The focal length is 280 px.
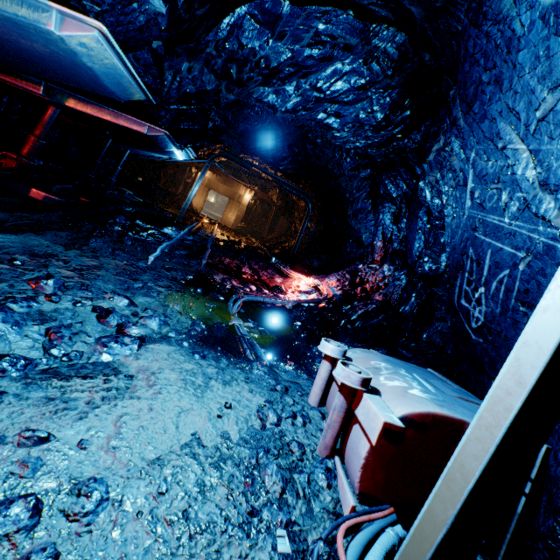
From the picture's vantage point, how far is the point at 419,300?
5.43 m

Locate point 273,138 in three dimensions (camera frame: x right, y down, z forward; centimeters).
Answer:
(-23, -501, 993)

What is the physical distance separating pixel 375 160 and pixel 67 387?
8058 mm

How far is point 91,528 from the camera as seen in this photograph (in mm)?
1074

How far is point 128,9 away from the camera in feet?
8.27

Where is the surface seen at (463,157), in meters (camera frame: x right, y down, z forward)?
(1.96, -1.30, 2.99)

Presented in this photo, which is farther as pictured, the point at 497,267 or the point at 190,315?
the point at 190,315

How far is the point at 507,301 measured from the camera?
8.71ft

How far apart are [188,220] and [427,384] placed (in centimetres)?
1422

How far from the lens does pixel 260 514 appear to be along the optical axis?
56.1 inches

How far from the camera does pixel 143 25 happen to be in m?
2.92

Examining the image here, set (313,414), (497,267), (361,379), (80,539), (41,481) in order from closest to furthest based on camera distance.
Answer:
(80,539)
(41,481)
(361,379)
(313,414)
(497,267)

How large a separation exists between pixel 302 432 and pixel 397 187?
6864 mm

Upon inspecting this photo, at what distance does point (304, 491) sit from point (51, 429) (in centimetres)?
142

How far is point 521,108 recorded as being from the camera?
2217 millimetres

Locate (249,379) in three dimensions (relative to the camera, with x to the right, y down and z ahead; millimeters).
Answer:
(-288, 948, 2674)

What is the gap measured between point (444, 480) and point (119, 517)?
4.33 ft

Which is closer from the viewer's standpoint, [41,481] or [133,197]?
[41,481]

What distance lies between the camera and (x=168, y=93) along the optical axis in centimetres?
449

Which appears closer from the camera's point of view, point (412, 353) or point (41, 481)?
point (41, 481)

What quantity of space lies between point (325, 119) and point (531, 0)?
2899 millimetres

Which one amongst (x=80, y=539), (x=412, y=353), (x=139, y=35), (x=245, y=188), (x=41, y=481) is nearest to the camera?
(x=80, y=539)

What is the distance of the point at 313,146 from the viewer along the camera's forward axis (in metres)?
9.04
